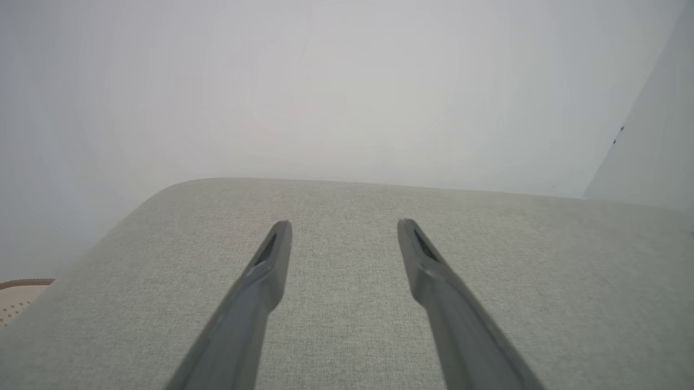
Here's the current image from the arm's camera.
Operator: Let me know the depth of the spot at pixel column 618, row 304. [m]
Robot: roughly 0.238 meters
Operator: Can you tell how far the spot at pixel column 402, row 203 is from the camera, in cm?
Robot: roughly 38.4 centimeters
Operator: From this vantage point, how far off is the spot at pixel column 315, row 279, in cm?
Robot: roughly 25.9 centimeters
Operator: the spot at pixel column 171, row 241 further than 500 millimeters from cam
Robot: nope
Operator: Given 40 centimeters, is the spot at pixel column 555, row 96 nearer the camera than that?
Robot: nope
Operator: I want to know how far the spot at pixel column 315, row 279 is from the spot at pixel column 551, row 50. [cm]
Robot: roughly 62.5 centimeters
